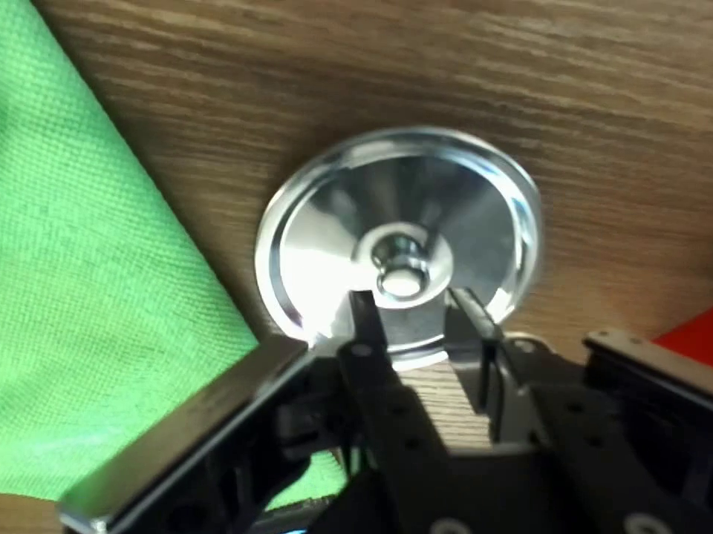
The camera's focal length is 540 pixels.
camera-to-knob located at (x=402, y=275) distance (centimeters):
16.4
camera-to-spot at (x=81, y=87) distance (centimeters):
15.7
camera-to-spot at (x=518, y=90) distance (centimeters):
18.0
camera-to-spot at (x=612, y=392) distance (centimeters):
12.0
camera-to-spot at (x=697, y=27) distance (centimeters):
17.6
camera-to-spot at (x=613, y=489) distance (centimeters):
7.8
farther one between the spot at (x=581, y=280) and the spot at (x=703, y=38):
spot at (x=581, y=280)
